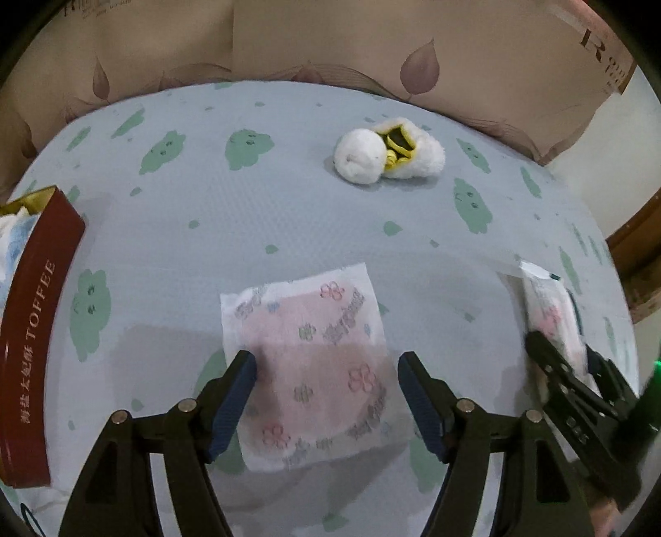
point <460, 129> depth (from camera) = 28 centimeters
camera-to-point <395, 205> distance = 19 centimeters
depth of point <144, 182> = 16 centimeters
